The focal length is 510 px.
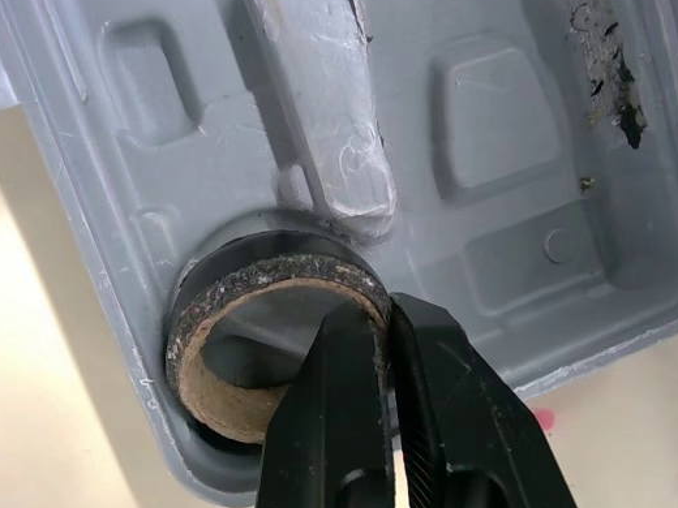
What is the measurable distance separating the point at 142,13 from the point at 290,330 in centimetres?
6.4

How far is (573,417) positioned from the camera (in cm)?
11.8

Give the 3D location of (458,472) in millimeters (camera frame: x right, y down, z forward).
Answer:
(14, 25, 59)

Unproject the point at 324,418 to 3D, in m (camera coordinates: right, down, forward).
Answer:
(-0.002, 0.021, 0.065)

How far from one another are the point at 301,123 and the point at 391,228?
0.094ft

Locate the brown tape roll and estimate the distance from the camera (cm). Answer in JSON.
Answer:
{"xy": [227, 353], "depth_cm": 10.0}

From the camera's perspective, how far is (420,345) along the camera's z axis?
7.8 centimetres

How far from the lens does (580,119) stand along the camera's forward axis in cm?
10.9

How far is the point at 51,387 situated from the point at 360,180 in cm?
7.3

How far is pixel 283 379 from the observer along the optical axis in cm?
10.3

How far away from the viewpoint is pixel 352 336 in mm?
83

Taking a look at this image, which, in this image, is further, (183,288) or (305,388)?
(183,288)

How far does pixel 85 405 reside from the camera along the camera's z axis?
10.1cm

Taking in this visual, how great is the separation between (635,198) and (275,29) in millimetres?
81

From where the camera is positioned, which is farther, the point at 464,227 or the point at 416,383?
the point at 464,227

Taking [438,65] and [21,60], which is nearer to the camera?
[21,60]

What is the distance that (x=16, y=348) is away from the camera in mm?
98

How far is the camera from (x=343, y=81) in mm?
93
